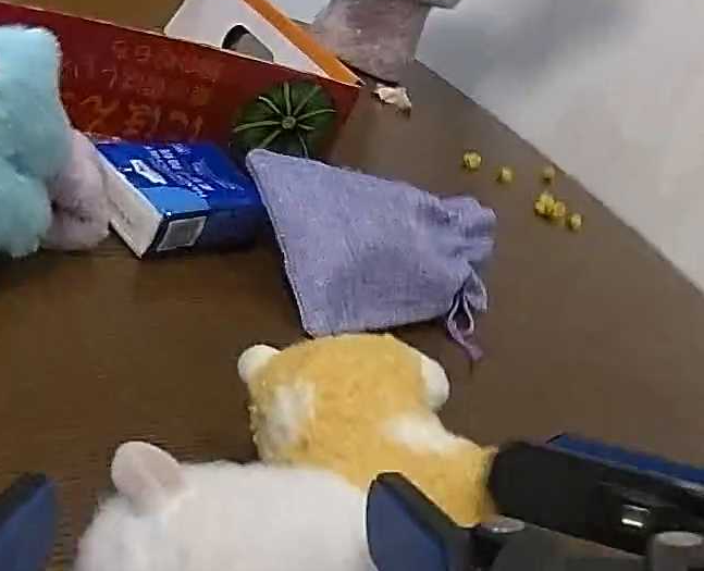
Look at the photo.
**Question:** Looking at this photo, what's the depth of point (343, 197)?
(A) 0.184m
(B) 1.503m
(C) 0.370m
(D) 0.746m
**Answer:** (C)

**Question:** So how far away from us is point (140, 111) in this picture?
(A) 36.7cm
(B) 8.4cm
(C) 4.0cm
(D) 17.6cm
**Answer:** (A)

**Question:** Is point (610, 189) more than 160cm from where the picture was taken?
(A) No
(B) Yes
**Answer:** (A)

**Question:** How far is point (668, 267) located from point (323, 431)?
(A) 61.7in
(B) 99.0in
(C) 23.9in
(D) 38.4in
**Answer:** (C)

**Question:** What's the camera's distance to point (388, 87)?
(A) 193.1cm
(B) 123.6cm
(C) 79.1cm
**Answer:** (C)

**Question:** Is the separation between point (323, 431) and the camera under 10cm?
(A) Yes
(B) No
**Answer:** (B)

